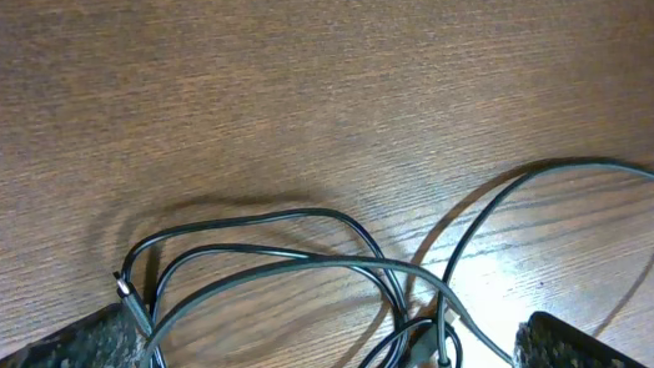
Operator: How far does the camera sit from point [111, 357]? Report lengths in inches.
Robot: About 3.3 inches.
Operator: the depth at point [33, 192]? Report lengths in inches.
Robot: About 5.9 inches.
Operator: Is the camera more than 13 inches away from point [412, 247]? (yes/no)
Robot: No.
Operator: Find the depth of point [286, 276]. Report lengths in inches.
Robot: About 7.2 inches.
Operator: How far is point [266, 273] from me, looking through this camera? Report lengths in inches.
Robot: About 7.0 inches.
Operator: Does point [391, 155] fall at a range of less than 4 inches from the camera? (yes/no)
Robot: No.
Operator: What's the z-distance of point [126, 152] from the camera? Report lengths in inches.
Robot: About 6.1 inches.
